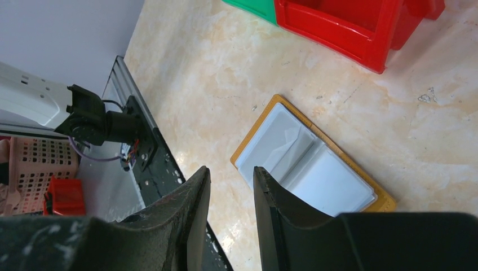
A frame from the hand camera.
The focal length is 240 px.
**Question:** how much do we shift the wrist sideways to center the fingers on the glossy red bin at (359, 34)
**Answer:** 92 millimeters right.

